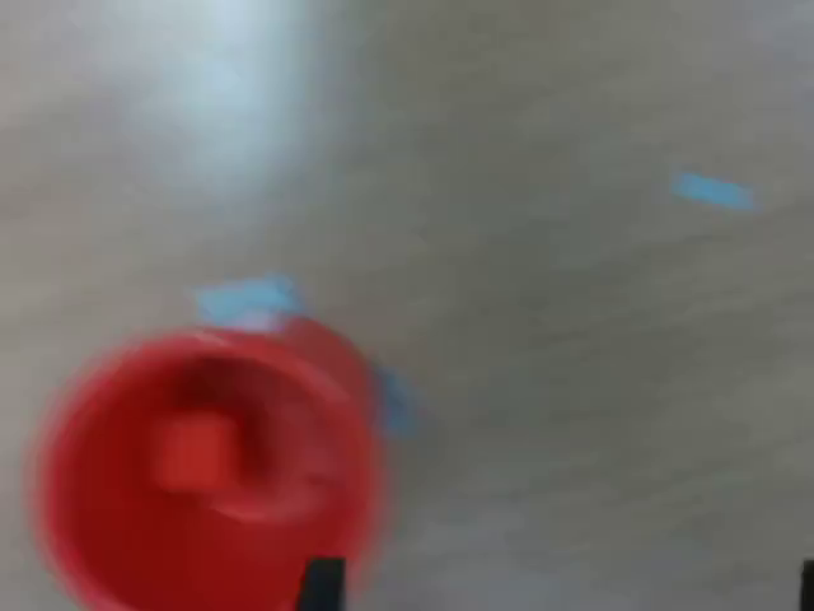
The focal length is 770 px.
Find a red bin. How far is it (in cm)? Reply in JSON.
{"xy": [134, 544], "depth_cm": 24.4}
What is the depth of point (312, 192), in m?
0.27
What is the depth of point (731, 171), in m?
0.26
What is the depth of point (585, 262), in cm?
26.8
